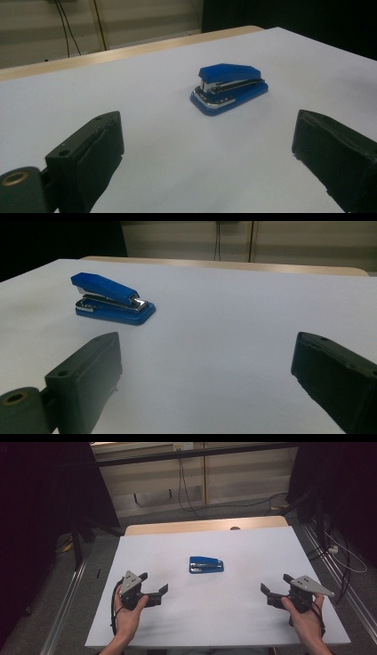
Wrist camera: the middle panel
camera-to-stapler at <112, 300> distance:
29.2 centimeters.
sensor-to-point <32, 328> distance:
29.9 centimeters.
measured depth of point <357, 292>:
28.3 centimeters.
